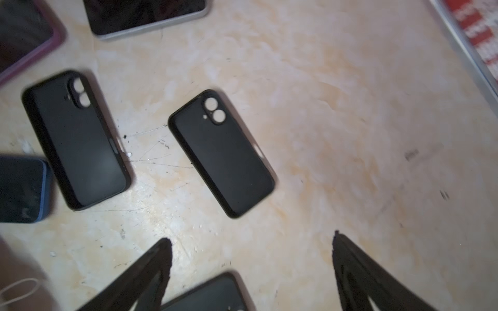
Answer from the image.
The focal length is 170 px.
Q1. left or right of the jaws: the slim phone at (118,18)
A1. For the slim phone at (118,18), it's left.

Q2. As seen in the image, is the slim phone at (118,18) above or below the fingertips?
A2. The slim phone at (118,18) appears above the fingertips in the image.

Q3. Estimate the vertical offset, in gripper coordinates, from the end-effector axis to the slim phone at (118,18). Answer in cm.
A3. Move the gripper 12.9 cm up.

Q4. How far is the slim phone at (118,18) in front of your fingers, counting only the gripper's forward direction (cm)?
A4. About 20.6 cm along the axis.

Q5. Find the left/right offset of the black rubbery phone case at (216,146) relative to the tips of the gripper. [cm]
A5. Approximately 4.4 cm left.

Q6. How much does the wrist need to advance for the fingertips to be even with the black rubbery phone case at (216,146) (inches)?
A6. Approx. 5.8 in.

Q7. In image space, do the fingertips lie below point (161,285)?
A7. No.

